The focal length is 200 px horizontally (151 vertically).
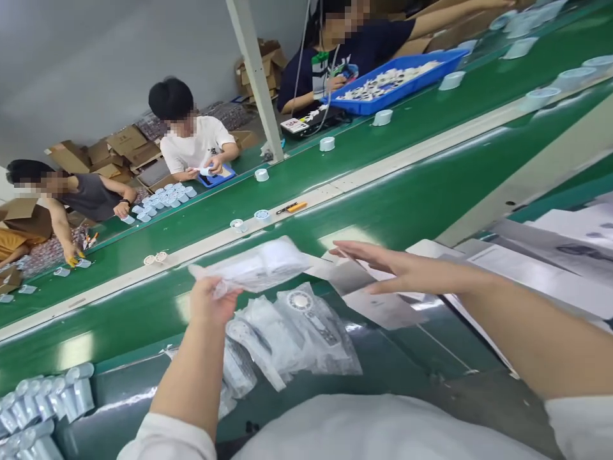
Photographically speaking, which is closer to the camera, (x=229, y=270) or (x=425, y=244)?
(x=229, y=270)

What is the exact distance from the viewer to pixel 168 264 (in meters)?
0.678

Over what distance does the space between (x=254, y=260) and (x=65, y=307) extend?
3.640 feet

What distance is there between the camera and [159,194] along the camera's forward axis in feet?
2.988

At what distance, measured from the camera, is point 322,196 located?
0.860 meters

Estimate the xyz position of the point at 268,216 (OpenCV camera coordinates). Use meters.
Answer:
(-0.128, -0.065, 0.780)

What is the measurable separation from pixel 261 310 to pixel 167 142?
3.957 ft

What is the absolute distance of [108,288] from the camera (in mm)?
624

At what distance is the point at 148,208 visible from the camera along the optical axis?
84.7 cm

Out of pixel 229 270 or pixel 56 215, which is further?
pixel 56 215

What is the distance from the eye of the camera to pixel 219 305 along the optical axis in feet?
0.990

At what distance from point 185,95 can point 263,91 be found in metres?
0.382

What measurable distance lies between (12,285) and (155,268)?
1092 mm

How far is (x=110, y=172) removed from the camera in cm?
207.7

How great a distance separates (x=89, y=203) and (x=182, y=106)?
3.170ft

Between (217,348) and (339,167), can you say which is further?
(339,167)

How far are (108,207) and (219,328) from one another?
136.9cm

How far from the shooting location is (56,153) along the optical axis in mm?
1630

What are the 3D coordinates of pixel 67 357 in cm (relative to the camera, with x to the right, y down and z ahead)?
(-436.3, 344.7, 235.0)

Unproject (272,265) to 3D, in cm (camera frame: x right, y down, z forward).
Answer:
(-4.5, 6.9, 31.2)

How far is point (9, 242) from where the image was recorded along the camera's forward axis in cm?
69.0
